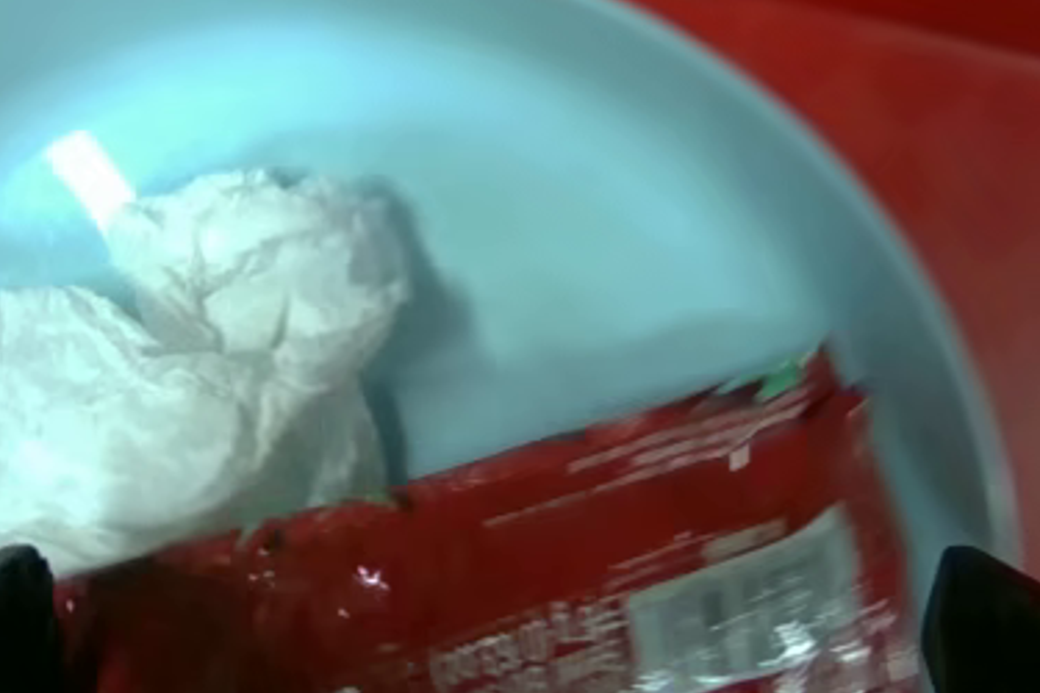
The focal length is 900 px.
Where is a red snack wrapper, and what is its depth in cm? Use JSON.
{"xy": [611, 602], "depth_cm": 10.4}
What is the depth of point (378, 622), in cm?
9.9
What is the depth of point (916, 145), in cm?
12.9
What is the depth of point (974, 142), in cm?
12.9
